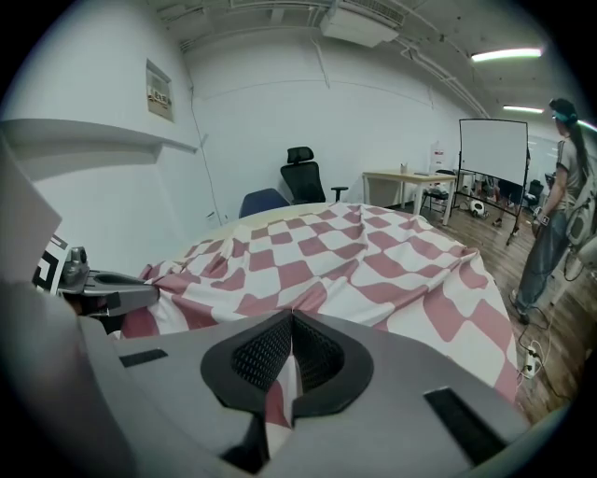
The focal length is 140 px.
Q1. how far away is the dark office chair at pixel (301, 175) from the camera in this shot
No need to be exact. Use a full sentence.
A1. The dark office chair at pixel (301, 175) lies at roughly 1.57 metres from the camera.

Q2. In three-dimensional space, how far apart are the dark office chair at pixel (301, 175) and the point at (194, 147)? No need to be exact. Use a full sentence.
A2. The segment joining the dark office chair at pixel (301, 175) and the point at (194, 147) has a length of 1.25 metres.

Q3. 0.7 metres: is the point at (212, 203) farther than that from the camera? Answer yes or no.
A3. Yes.

